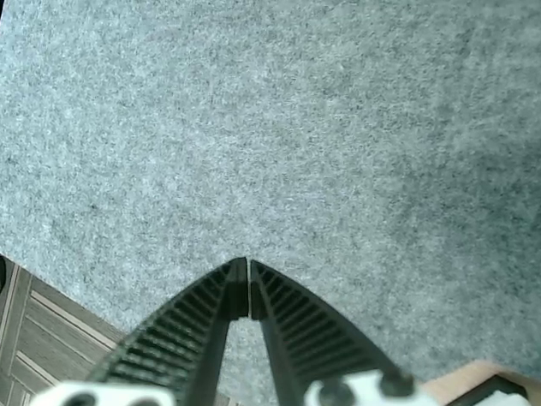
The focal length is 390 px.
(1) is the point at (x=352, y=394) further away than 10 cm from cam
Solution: no
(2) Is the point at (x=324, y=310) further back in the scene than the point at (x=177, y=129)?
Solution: no
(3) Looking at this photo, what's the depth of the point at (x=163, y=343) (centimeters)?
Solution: 9.1 cm
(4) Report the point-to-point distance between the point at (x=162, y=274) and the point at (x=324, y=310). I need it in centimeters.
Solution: 19.3 cm
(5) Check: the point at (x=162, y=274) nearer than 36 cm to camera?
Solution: yes
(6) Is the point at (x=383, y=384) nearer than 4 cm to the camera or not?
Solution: no
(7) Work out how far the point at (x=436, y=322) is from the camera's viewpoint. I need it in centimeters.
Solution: 19.7 cm
